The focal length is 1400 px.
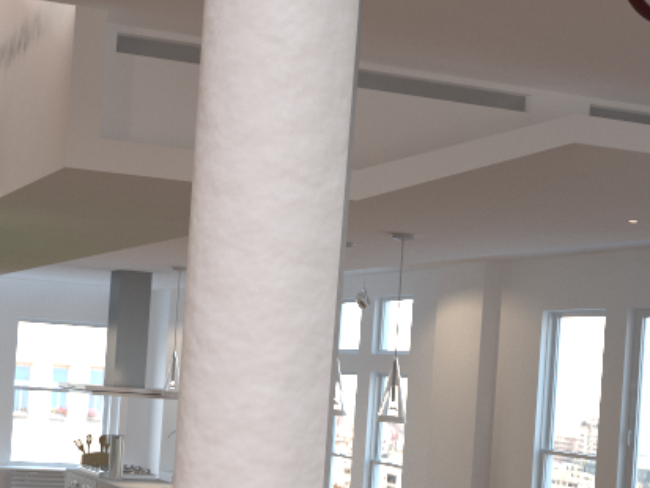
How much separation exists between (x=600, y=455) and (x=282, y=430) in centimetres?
877

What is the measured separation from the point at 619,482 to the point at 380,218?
3368mm

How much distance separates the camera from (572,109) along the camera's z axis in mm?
4628

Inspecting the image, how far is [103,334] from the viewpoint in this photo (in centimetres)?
1410

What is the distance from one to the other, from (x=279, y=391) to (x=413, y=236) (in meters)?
6.53

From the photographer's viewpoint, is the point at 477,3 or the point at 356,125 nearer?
the point at 477,3

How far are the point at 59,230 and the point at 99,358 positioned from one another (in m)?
8.66

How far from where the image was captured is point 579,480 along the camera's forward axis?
9.65 meters

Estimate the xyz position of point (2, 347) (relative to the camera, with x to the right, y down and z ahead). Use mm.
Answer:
(-3173, 1007, 13518)

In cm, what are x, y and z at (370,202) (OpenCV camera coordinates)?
(20, -18, 619)

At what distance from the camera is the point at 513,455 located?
10.3 metres

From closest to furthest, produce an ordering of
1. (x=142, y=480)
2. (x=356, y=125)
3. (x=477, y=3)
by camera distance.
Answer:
(x=477, y=3) < (x=356, y=125) < (x=142, y=480)

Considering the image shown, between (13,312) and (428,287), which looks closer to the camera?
(428,287)

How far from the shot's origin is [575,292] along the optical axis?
9813mm

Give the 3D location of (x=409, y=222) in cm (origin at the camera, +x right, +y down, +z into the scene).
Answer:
(41, -10, 687)

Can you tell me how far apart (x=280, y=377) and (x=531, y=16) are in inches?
117

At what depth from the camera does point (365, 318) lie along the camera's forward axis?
41.7ft

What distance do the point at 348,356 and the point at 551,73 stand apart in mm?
8744

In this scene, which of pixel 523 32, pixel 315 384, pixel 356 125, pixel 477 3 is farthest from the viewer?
pixel 356 125

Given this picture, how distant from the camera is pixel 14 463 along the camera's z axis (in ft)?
44.5

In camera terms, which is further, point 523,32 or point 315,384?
point 523,32

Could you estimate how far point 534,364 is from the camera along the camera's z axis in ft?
33.3

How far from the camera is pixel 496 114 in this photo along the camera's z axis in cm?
451
